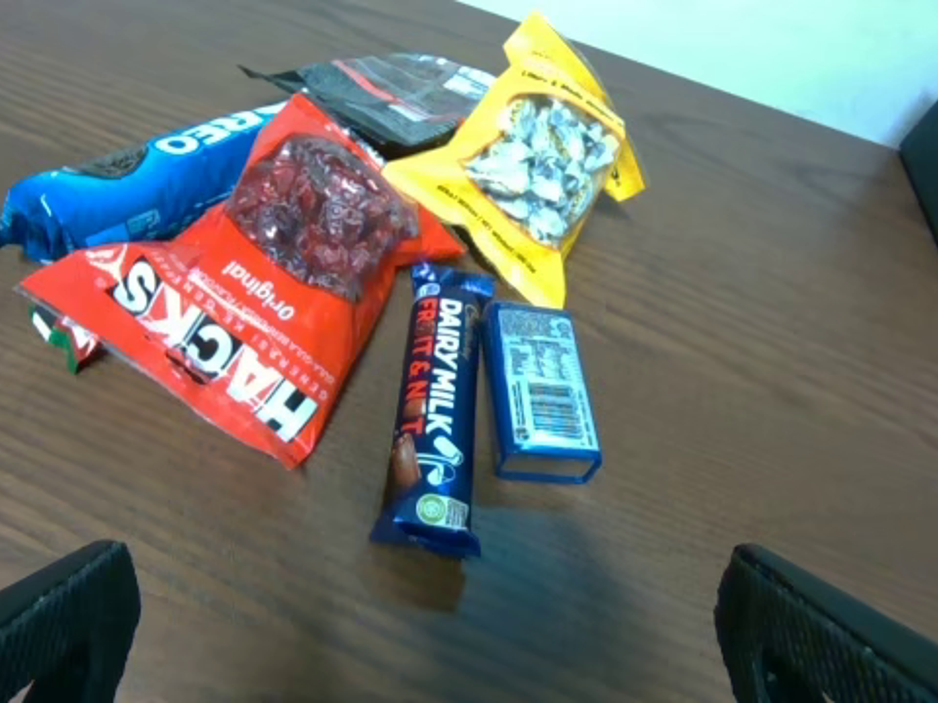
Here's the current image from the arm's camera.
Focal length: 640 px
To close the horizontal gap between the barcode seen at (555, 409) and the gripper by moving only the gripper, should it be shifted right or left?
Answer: Right
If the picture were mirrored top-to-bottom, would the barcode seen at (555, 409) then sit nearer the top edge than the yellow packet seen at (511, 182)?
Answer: Yes
